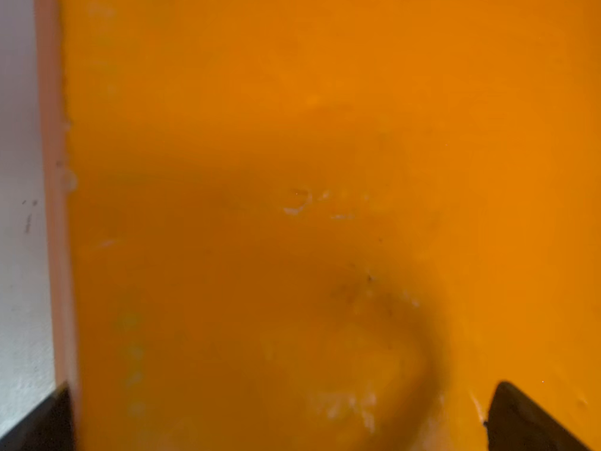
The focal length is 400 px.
Q1. How far does the camera sit from the point at 287,384?
A1. The camera is 91 mm from the point at 287,384.

Q2. Please tell me the depth of the point at 294,110 as seen from the camera.
A2. About 86 mm.

Q3. How far from the camera would you say the point at 458,412 is?
A3. Estimated at 121 mm.

Q4. dist the point at 390,92 to the point at 294,110?
A4. My estimate is 31 mm.

Q5. The point at 458,412 to the point at 76,385, how far?
A5. Estimated: 99 mm.

Q6. I'm trying to figure out if the point at 343,310 or the point at 76,385 is closer to the camera. Which?
A6. Looks like the point at 76,385.

Q7. Tell me the distance from the viewpoint to the point at 390,92.
A7. Around 102 mm.

